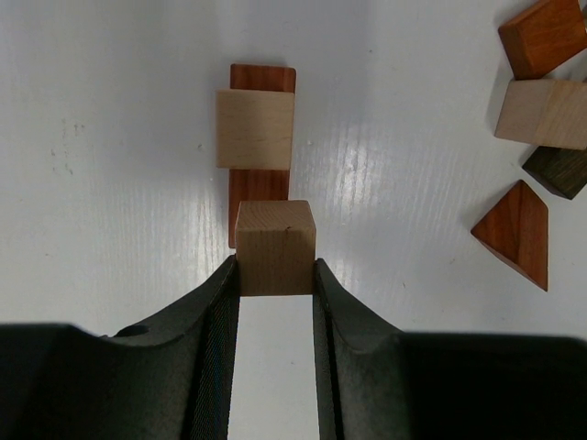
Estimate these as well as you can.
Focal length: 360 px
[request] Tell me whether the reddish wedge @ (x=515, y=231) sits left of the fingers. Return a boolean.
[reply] false
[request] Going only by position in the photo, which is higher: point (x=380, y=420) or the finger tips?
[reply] the finger tips
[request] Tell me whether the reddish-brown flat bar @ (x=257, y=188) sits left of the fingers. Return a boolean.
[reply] true
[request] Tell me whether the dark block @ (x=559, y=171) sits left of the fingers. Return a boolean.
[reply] false
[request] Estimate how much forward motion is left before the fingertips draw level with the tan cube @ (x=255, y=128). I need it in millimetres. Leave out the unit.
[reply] 33
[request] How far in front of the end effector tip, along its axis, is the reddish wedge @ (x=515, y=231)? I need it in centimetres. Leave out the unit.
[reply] 3.7
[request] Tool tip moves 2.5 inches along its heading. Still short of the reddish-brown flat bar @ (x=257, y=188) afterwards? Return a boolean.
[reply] false
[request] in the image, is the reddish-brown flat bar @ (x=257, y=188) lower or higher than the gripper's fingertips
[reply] higher
